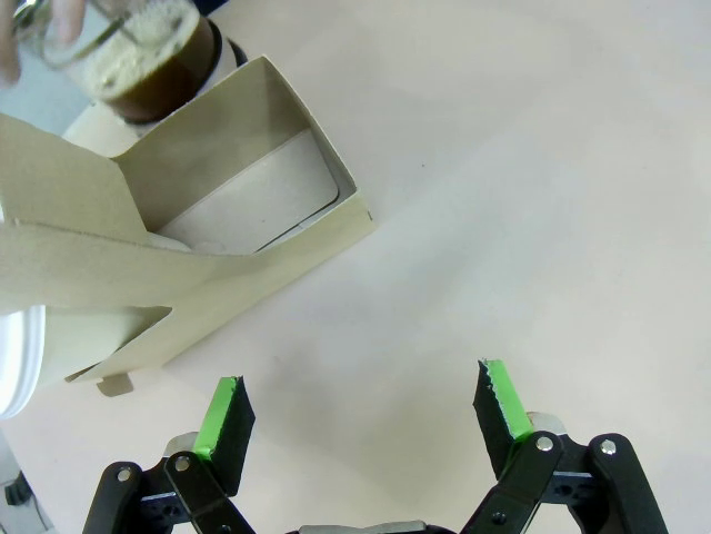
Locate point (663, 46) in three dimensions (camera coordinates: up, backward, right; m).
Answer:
(0.189, -0.224, 0.257)

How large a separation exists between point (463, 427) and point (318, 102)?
22.9cm

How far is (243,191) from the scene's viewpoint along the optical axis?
0.257 metres

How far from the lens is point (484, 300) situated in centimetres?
23.1

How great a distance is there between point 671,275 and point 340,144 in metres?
0.242

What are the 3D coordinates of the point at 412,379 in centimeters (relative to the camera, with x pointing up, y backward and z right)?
(-6.4, -23.3, 3.4)

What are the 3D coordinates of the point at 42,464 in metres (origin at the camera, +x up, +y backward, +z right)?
(-0.180, -0.266, -0.294)

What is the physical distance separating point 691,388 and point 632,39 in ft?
0.887

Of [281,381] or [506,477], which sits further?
[281,381]

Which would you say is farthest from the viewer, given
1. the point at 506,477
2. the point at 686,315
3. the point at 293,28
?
the point at 293,28

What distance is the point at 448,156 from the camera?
0.241m

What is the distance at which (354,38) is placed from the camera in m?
0.257

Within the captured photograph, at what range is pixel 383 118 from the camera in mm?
249

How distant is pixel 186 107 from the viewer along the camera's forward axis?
0.171 metres

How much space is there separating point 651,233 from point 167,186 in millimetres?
313

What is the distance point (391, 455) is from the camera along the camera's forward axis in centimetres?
23.0

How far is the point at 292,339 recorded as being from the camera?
244 millimetres

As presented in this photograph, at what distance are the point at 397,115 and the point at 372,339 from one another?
14.3 centimetres

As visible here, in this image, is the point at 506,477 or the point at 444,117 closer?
the point at 506,477

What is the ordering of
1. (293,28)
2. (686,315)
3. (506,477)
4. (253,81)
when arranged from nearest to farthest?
1. (506,477)
2. (253,81)
3. (686,315)
4. (293,28)

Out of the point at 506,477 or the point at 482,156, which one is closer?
the point at 506,477

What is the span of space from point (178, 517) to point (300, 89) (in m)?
0.259

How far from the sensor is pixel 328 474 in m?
0.234
